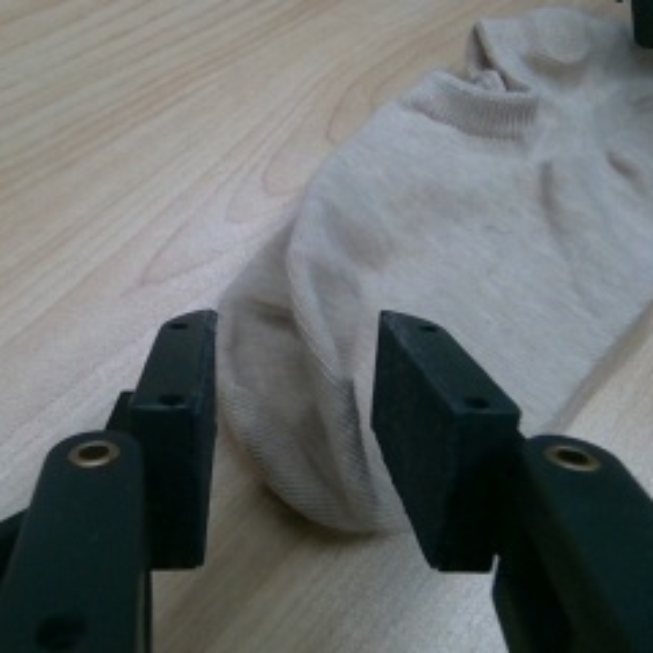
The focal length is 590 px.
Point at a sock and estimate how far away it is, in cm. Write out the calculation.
Pixel: (493, 221)
Edges: (336, 156), (594, 360)
Span in the image = sqrt((594 - 336)^2 + (360 - 156)^2) = 329 px
Physical span: about 8.2 cm
Distance from the camera = focal length * physical span / span in the image = 590 * 8.2 / 329 = 14.7 cm
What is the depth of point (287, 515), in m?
0.13
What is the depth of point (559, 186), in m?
0.17
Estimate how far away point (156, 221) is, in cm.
16.6
